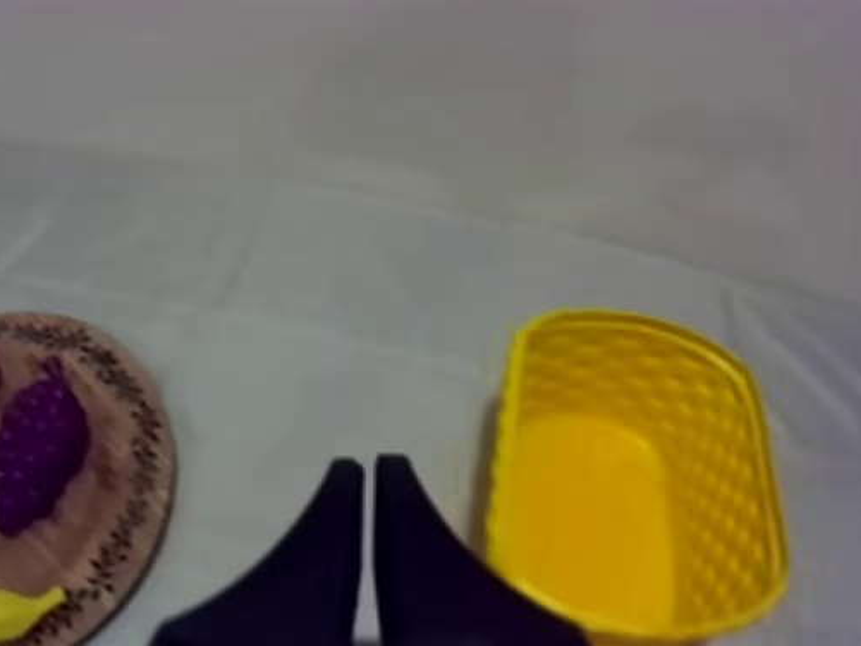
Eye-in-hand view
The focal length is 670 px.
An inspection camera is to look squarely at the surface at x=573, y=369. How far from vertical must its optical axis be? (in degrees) 86 degrees
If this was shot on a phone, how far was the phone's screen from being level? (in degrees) 42 degrees
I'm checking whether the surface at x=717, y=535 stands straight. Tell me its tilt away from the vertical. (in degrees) 14 degrees
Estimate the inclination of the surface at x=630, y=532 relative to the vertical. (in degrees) 89 degrees
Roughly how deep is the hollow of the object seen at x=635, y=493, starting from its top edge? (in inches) 4.1 in
